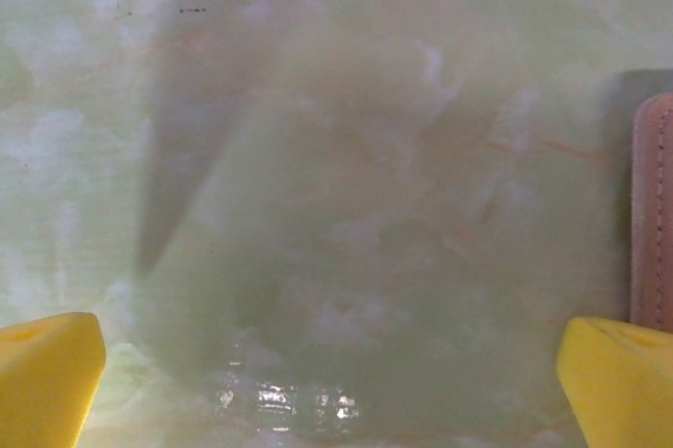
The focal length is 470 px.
1. Distance of the reddish-brown leather wallet at pixel x=670, y=123 from the gripper fingertips?
7.5 centimetres
